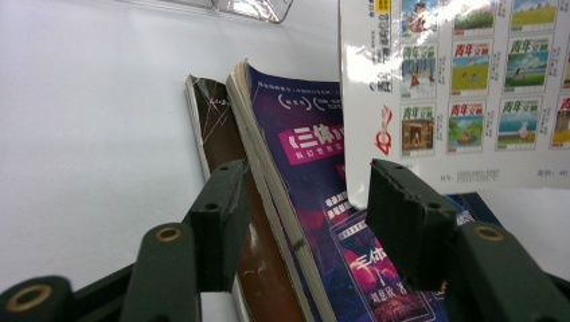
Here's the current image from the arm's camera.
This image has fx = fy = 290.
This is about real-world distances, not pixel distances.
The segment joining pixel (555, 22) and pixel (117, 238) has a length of 11.0 in.
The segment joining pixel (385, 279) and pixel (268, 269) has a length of 2.6 in.
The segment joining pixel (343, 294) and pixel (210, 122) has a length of 5.2 in.
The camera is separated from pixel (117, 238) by 5.5 in.
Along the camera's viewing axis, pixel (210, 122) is 7.6 in out.
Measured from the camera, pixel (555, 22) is 7.1 in away.
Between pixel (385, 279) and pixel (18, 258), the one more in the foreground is pixel (18, 258).
